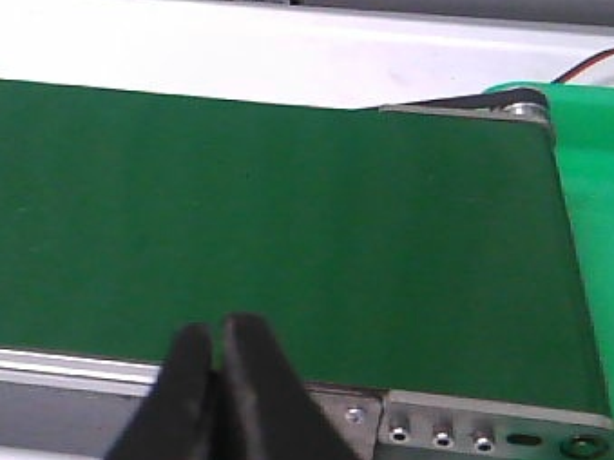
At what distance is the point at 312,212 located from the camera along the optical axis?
37.5cm

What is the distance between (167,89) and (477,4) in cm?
21.6

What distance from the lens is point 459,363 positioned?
0.332 metres

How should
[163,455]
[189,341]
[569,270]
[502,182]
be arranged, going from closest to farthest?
[163,455], [189,341], [569,270], [502,182]

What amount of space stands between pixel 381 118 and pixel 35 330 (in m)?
0.186

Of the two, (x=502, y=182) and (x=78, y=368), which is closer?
(x=78, y=368)

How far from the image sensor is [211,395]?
0.305 feet

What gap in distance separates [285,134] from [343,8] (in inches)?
8.77

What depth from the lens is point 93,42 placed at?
548 millimetres

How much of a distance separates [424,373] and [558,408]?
0.147 ft

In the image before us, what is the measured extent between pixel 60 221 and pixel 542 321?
0.625ft

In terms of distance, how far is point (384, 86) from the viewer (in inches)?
21.34

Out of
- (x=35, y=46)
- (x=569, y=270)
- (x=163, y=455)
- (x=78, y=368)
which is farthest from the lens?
(x=35, y=46)

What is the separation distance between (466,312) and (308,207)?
0.251 feet

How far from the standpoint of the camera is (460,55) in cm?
56.8

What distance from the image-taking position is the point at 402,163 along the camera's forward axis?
399 millimetres

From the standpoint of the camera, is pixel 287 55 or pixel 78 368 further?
pixel 287 55

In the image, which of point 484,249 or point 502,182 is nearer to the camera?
point 484,249

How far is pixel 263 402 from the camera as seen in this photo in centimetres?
9.1

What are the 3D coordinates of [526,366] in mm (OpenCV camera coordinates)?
(77, 47, 333)

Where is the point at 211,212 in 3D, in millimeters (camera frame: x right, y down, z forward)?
(-40, -7, 370)

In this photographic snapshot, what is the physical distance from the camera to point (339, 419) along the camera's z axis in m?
0.328

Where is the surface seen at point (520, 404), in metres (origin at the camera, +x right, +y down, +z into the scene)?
(0.072, 0.059, 0.322)
